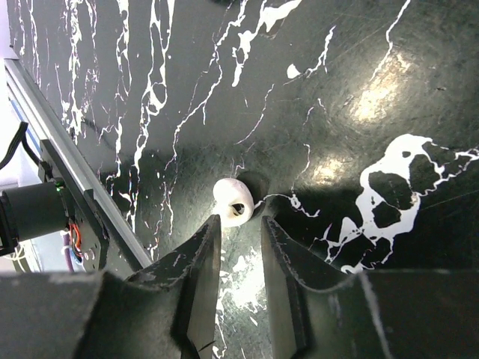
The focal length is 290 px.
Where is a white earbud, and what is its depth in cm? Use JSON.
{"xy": [235, 205], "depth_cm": 15.9}
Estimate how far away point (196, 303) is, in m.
0.075
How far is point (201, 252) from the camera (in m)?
0.095
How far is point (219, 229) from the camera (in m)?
0.135
